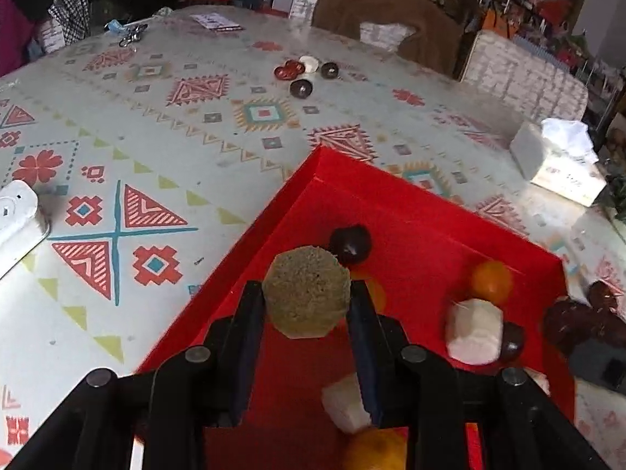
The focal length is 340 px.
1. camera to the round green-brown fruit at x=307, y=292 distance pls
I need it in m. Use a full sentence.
The round green-brown fruit at x=307, y=292 is at a depth of 0.111 m.
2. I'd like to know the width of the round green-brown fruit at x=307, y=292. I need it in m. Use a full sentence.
Edge to edge, the round green-brown fruit at x=307, y=292 spans 0.031 m.
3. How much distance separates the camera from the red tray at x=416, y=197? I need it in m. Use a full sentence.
From the viewpoint of this photo, the red tray at x=416, y=197 is 0.254 m away.
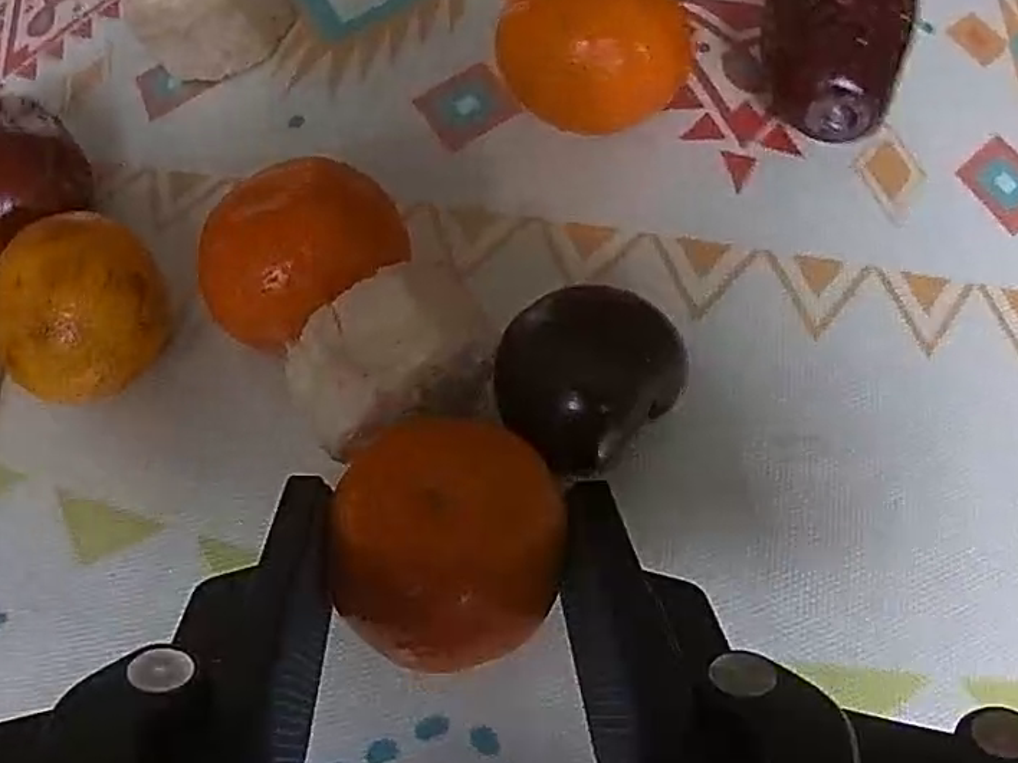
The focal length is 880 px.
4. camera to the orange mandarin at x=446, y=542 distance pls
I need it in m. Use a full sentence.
The orange mandarin at x=446, y=542 is at a depth of 0.102 m.
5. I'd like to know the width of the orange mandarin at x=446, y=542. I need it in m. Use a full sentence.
Edge to edge, the orange mandarin at x=446, y=542 spans 0.029 m.
